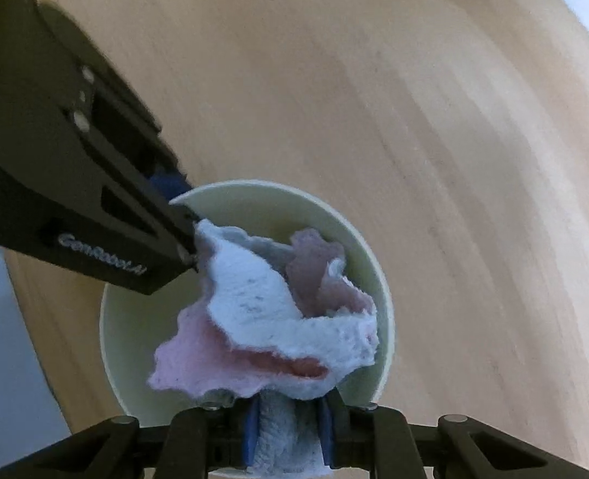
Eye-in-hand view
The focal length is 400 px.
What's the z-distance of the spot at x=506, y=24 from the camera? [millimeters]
approximately 362 mm
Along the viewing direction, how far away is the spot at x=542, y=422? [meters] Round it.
approximately 0.30 m
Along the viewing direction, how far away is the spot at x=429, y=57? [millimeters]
approximately 349 mm
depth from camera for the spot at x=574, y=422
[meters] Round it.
approximately 0.30 m
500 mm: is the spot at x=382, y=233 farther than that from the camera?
no
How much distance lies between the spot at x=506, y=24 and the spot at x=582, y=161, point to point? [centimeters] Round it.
approximately 17 cm
